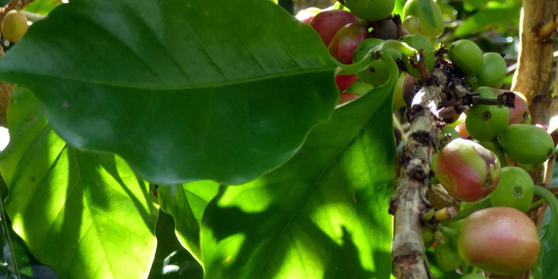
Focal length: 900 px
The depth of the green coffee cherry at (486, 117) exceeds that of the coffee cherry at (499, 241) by 35 mm.
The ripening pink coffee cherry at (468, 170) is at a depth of 176 mm.
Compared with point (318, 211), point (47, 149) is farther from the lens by 31 mm.
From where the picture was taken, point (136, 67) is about 175 mm away.
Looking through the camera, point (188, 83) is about 178 mm away.
